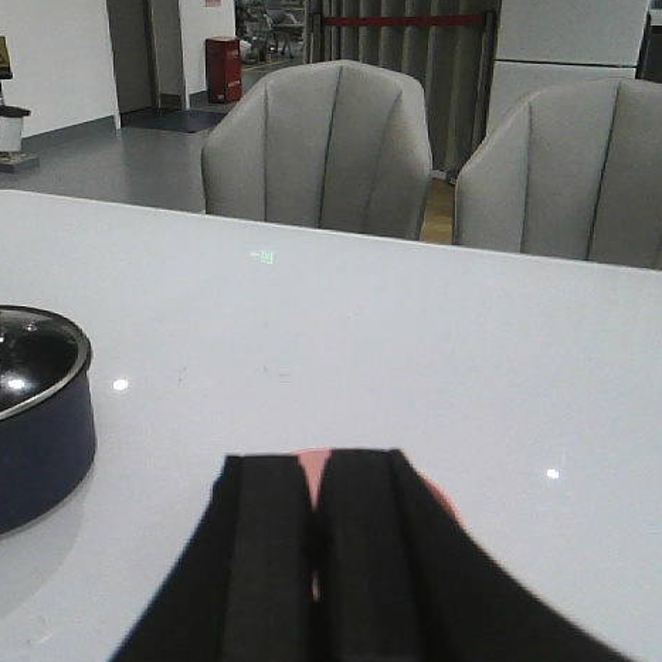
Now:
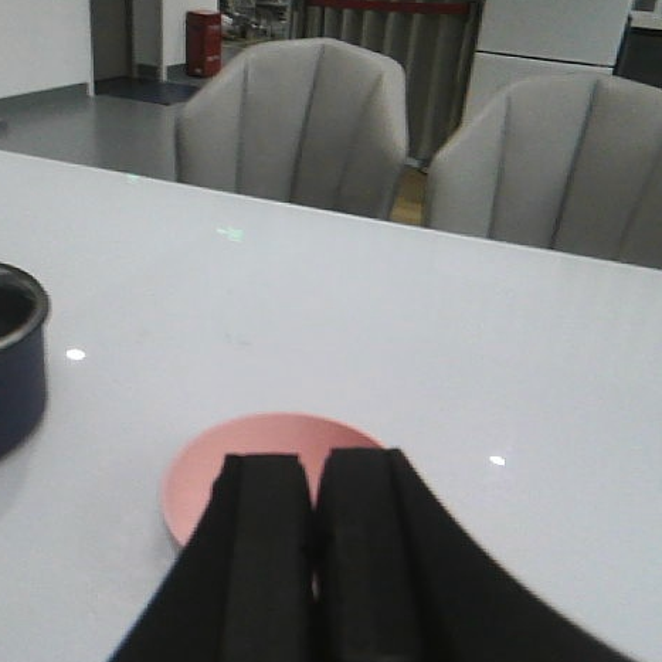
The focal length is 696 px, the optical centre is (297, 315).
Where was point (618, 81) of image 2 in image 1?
[642, 83]
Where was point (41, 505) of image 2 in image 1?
[94, 549]
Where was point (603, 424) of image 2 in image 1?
[653, 441]
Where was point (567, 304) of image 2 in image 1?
[607, 316]
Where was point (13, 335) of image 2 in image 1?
[58, 382]
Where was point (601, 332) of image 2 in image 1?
[644, 344]
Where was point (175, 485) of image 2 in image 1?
hidden
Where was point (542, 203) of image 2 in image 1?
[573, 211]
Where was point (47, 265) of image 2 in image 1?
[87, 305]
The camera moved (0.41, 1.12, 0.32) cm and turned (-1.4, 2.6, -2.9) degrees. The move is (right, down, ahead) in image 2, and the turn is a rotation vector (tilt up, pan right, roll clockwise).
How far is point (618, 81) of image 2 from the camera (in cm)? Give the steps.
Same point in image 1: (642, 83)
Lens distortion: small
Without the rotation = (642, 83) rotated by (1.4, -2.6, 2.9) degrees = (618, 86)
Disparity in y = 86 - 81 = 5 px, too small to triangulate
Depth: about 128.1 cm
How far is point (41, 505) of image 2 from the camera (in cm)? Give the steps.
Same point in image 1: (94, 549)
Lens distortion: small
Without the rotation = (94, 549) rotated by (1.4, -2.6, 2.9) degrees = (50, 522)
Disparity in y = 522 - 505 = 17 px
Pixels from centre = 522 - 315 = 207 px
Depth = (focal length * move down - pixels from centre * move ahead) / disparity = (696 * 1.12 - 207 * 0.32) / 17 = (779.52 - 66.24) / 17 = 713.28 / 17 = 42.0 cm
